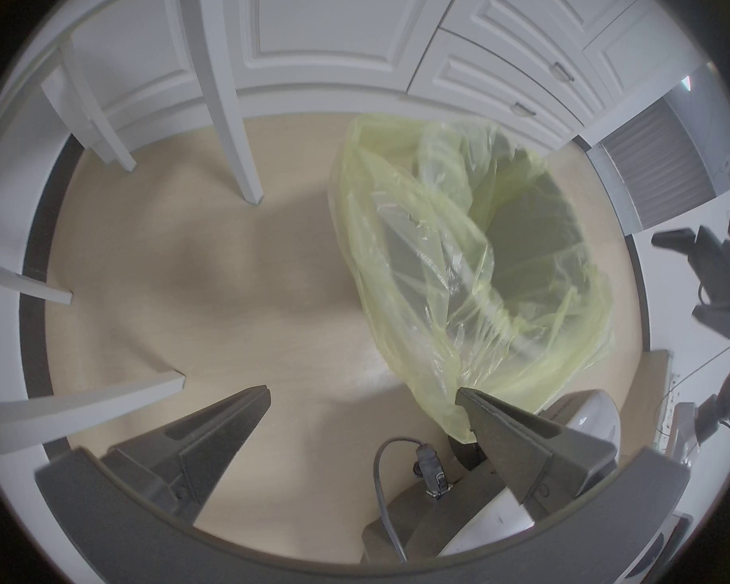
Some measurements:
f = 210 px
Input: distance from camera to the surface at 200,269, in cm?
Output: I'd say 27.6 cm.
Input: distance from camera to the surface at 185,363, in cm?
Output: I'd say 24.4 cm.
Input: distance from camera to the surface at 225,443, in cm?
Output: I'd say 5.3 cm.
Input: distance from camera to the surface at 426,425, in cm?
Output: I'd say 31.6 cm.
Input: distance from camera to the surface at 228,384, in cm?
Output: I'd say 25.8 cm.
Input: distance from camera to the surface at 434,458, in cm?
Output: I'd say 21.1 cm.
Input: What's the z-distance of the surface at 327,146 from the camera, in cm?
Output: 37.9 cm or so.
